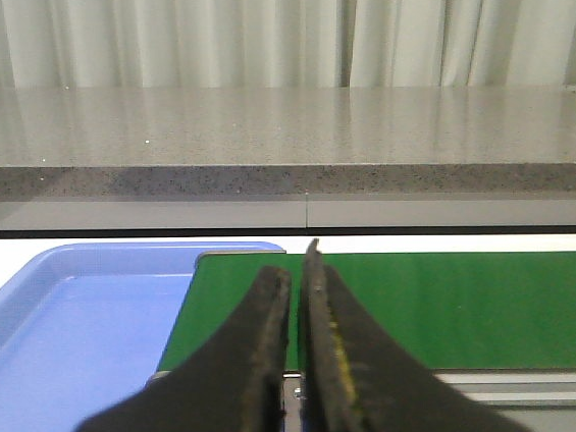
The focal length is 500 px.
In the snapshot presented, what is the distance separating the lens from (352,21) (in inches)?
42.35

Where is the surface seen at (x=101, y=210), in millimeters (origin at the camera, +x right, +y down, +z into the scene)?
(-232, -8, 632)

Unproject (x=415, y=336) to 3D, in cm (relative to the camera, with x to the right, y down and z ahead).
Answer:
(8.4, 7.9, 33.5)

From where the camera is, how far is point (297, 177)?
606 millimetres

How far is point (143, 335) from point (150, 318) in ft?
0.085

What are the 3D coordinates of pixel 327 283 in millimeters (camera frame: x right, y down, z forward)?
(8, 14, 106)

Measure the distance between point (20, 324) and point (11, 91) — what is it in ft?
2.786

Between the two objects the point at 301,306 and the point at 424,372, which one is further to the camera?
the point at 301,306

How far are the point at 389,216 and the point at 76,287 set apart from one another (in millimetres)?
366

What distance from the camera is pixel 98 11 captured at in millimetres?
1063

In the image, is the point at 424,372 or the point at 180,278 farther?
the point at 180,278

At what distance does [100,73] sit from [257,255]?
86.0cm

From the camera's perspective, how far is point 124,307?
495 millimetres

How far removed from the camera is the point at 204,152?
0.653 metres

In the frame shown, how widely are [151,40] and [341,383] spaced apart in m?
1.139

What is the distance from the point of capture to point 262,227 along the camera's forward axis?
0.640m

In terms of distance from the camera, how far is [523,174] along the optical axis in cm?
59.4

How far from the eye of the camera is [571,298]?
371 millimetres

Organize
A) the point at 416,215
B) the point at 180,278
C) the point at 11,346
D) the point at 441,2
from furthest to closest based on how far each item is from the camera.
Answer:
the point at 441,2 → the point at 416,215 → the point at 180,278 → the point at 11,346

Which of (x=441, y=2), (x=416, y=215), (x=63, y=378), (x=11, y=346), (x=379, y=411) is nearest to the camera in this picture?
(x=379, y=411)

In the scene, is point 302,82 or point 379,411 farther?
point 302,82

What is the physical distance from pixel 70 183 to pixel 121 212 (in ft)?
0.223

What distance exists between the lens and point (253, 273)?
0.421 m
